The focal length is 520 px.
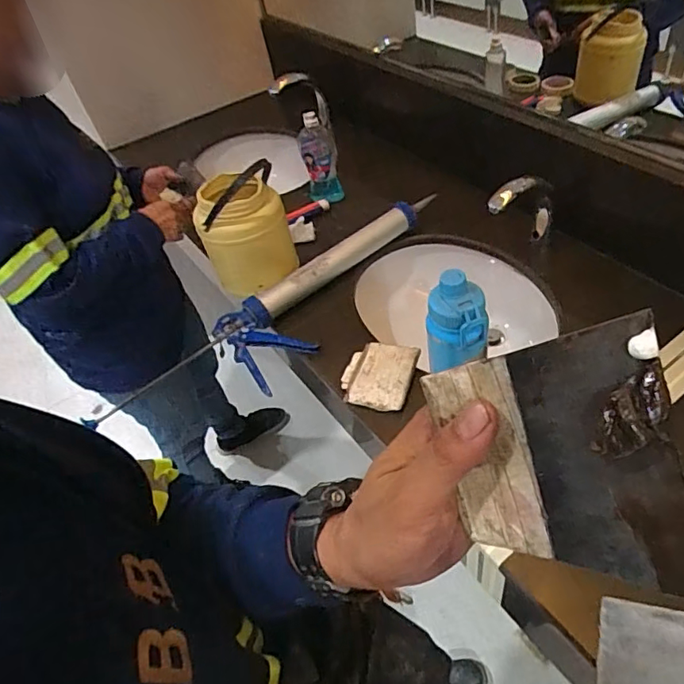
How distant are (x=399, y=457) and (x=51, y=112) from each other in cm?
97.9

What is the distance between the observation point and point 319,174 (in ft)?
4.05

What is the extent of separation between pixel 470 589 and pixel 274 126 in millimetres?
1432

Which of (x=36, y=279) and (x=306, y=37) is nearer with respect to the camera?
(x=36, y=279)

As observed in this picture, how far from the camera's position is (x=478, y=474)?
0.747ft

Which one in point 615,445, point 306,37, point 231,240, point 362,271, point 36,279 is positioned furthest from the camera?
point 306,37

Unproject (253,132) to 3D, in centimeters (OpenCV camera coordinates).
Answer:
(-26.0, -63.6, 164.0)

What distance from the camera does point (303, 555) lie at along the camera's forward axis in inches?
11.58

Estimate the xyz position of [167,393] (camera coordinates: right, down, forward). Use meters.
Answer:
(-0.416, 0.127, 1.317)

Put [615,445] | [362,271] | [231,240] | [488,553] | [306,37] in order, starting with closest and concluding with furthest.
[615,445] → [488,553] → [231,240] → [362,271] → [306,37]

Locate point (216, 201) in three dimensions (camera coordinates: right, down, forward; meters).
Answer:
(-0.211, -0.243, 0.934)

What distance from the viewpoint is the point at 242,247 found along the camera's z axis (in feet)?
3.13

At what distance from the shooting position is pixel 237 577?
1.106 feet

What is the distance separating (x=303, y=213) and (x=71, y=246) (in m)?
0.49

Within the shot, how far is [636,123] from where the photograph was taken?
101.3 cm

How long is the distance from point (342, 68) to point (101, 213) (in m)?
0.74

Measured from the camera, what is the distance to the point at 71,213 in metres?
0.92

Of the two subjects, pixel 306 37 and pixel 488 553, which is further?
pixel 306 37

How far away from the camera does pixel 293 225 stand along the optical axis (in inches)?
47.44

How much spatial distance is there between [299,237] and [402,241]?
240 millimetres

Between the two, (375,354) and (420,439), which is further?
(375,354)

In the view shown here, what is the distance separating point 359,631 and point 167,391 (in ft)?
3.38

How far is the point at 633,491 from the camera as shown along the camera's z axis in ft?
0.60
